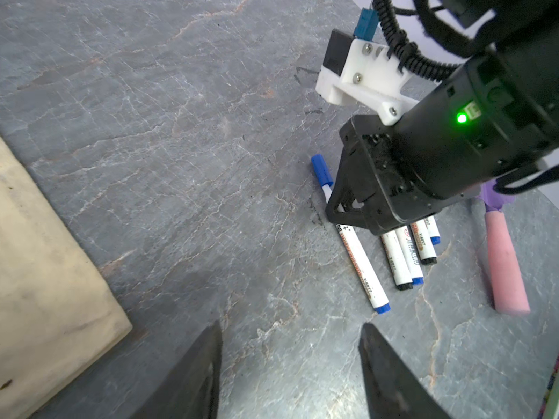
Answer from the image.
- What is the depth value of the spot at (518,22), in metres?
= 0.087
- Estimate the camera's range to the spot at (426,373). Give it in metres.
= 0.197
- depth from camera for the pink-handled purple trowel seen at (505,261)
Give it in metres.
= 0.237
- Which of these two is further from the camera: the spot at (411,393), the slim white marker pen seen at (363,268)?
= slim white marker pen seen at (363,268)
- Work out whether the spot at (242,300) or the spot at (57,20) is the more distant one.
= spot at (57,20)
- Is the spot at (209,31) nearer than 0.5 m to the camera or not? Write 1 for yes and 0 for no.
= 1
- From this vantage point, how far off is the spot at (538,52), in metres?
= 0.084
